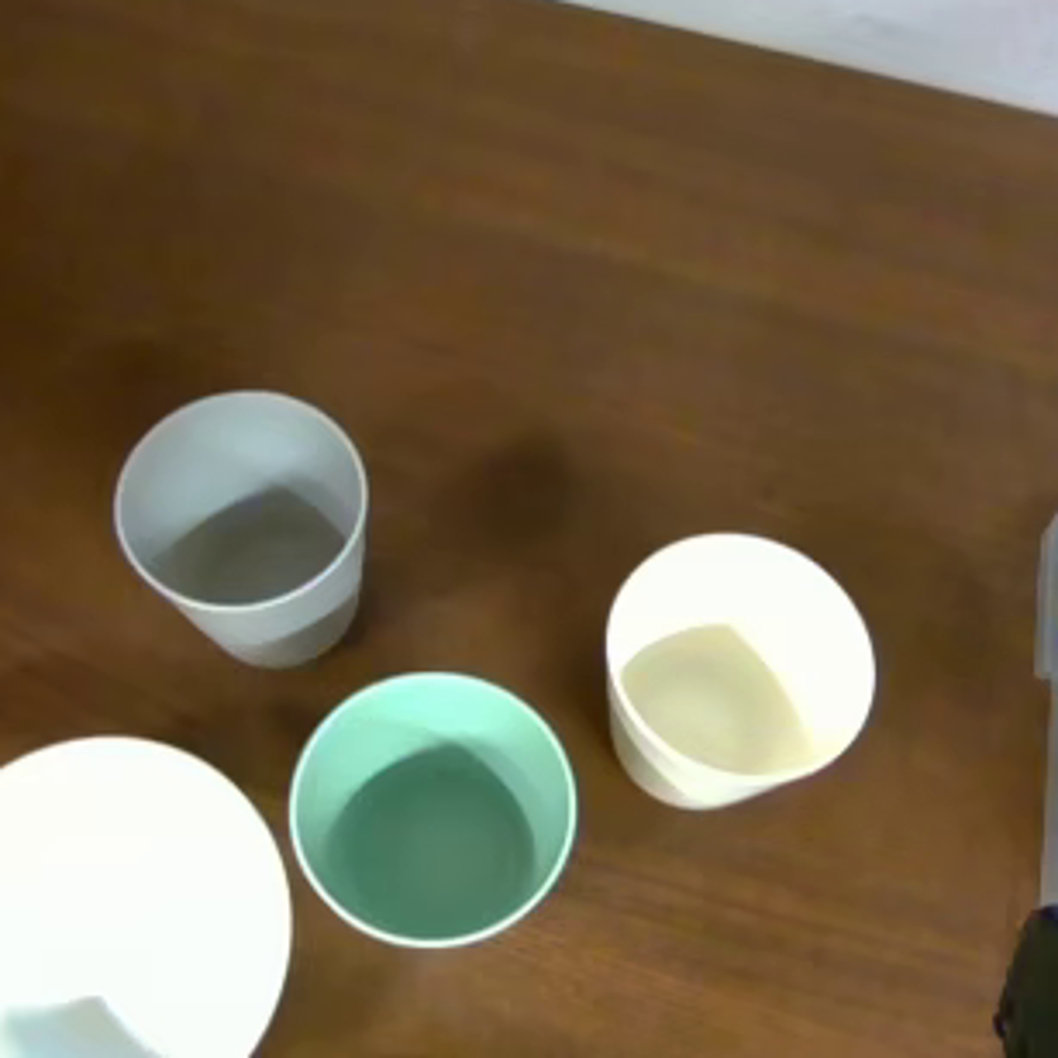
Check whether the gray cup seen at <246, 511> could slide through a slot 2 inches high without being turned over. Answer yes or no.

no

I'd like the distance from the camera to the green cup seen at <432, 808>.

15.1 inches

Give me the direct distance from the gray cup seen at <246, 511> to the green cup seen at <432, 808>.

5.0 inches

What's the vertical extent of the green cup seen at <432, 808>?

2.8 inches

